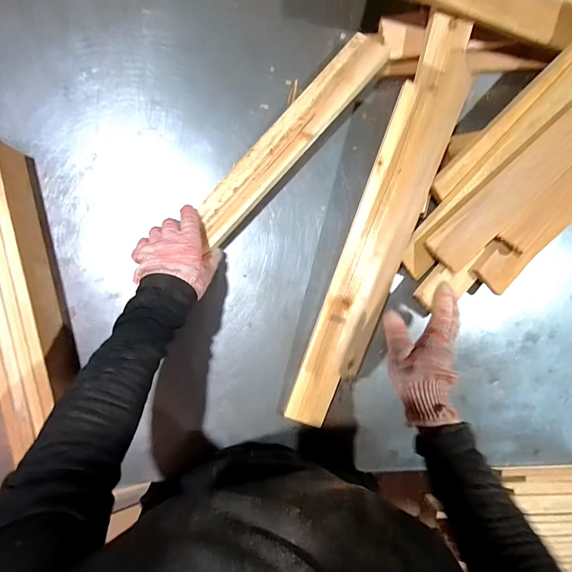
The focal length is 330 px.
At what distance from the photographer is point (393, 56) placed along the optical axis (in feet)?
1.561

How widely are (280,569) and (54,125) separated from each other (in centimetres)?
58.0

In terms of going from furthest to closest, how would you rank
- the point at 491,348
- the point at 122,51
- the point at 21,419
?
the point at 491,348 > the point at 122,51 > the point at 21,419

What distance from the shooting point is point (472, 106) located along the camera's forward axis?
52.0 centimetres

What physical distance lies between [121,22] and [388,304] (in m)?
0.561

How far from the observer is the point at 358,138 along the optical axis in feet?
1.656

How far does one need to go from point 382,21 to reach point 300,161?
0.225 meters

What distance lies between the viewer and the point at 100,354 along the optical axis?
339 millimetres

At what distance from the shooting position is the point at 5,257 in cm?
41.6

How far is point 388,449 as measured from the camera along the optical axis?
1.725ft

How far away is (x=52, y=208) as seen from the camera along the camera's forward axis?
47.1 cm

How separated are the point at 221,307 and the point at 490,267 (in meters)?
0.400

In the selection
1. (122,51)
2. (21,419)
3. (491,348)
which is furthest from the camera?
(491,348)

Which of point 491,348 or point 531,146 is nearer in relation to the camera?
point 531,146

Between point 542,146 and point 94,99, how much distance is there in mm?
634

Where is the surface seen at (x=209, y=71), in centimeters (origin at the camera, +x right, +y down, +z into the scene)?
(-11.2, -31.2, 48.1)

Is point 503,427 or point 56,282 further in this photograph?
point 503,427

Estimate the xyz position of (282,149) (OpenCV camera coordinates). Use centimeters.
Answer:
(-0.5, -19.2, 46.3)

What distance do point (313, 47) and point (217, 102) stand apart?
0.554 feet

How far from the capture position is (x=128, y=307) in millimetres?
383

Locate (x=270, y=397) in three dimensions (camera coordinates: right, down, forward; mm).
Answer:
(-24, 169, 500)

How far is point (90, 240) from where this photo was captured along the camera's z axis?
0.481 metres

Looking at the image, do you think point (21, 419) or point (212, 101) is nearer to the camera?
point (21, 419)
